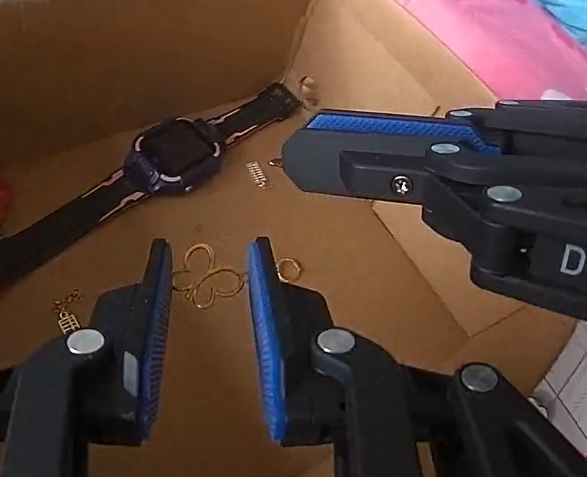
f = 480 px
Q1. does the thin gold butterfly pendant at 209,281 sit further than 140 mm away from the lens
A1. Yes

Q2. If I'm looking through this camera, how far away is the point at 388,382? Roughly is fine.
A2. 8 cm.

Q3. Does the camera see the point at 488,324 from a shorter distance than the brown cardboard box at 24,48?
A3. No

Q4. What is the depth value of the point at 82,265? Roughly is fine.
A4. Roughly 21 cm.

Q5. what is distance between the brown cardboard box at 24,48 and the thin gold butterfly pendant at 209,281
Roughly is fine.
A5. 14 cm or so.

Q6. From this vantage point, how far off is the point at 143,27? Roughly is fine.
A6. Roughly 20 cm from the viewpoint.

